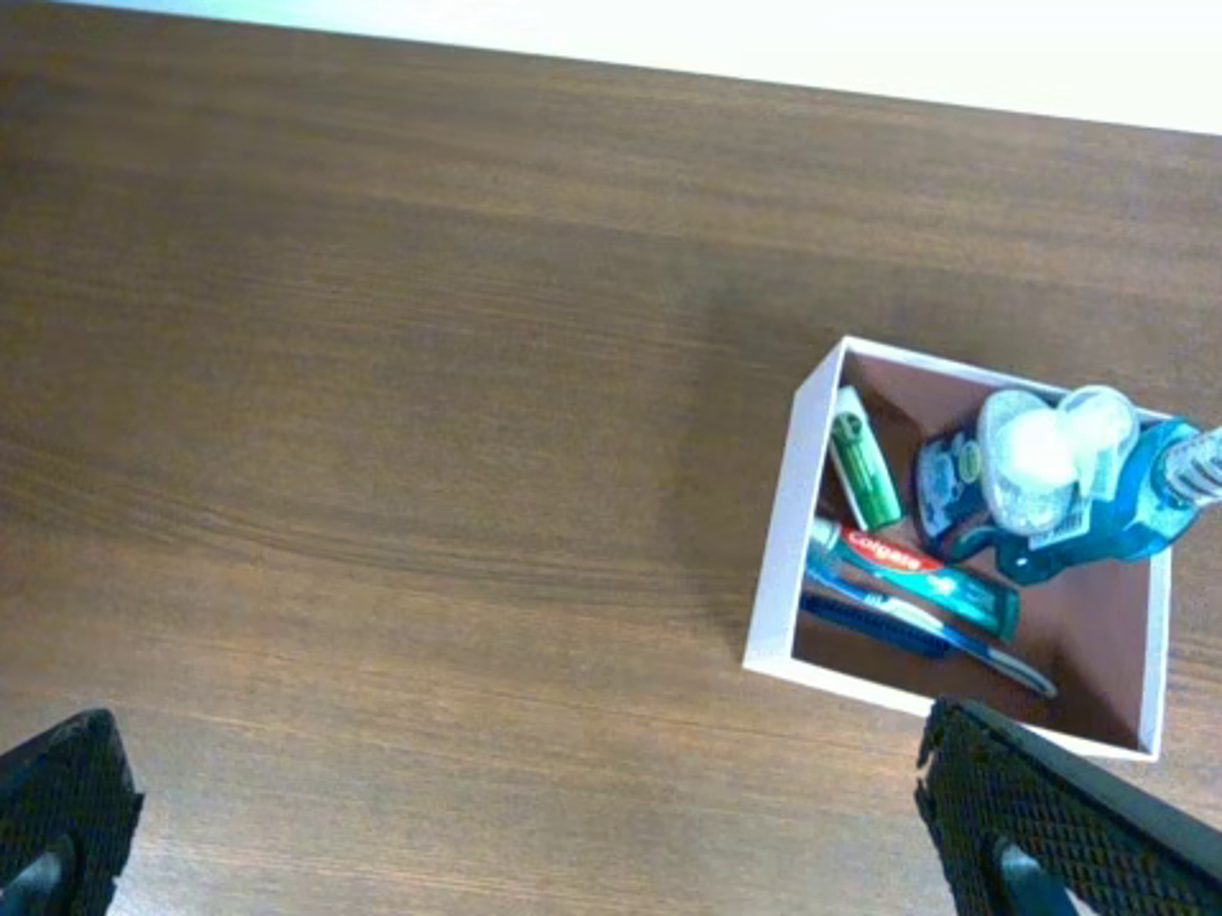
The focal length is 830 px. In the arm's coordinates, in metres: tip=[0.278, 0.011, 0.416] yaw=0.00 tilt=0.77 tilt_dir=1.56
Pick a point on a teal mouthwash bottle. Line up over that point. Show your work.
Teal mouthwash bottle: at (1190, 470)
Where the gripper would land: (535, 730)
Error right in the image ~ 0.301 m
Error up in the image ~ 0.116 m
Image right, in the arm's axes = (cos(yaw), sin(yaw)) = (cos(0.00), sin(0.00)) = (1.000, 0.000)
Image up, in the arm's axes = (-sin(yaw), cos(yaw)) = (0.000, 1.000)
Move = error right * image right + error up * image up = 0.301 * (1.000, 0.000) + 0.116 * (0.000, 1.000) = (0.301, 0.116) m
New position = tip + move = (0.278, 0.011) + (0.301, 0.116) = (0.579, 0.127) m
Length of the move = sqrt(0.301**2 + 0.116**2) = 0.323 m
Already lined up (within 0.02 m)? 0.323 >= 0.02, so no
